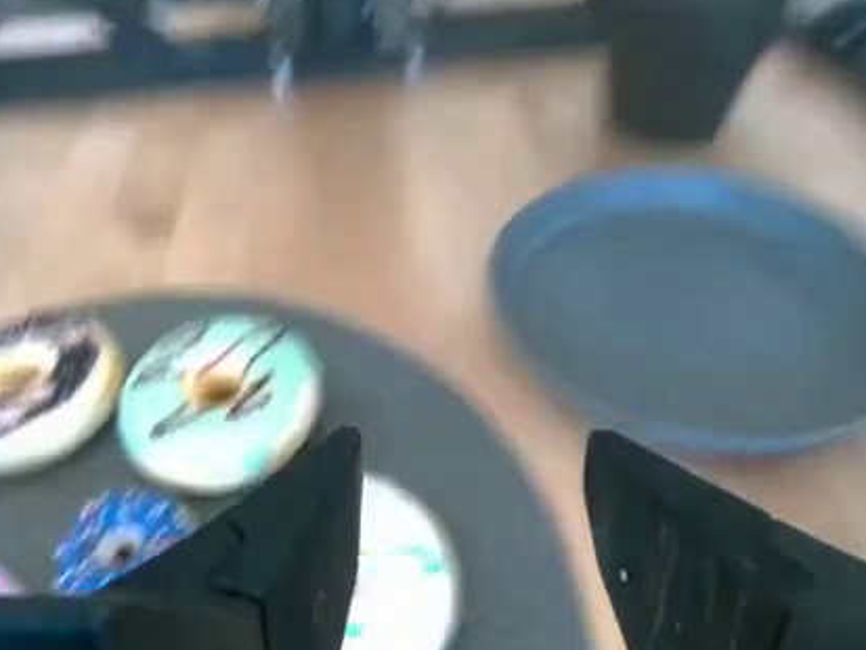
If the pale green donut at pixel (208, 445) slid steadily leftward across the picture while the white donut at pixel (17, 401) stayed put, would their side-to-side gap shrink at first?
yes

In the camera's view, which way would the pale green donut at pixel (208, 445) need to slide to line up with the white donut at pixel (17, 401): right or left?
left

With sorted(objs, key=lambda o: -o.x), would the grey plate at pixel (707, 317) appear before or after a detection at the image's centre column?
before

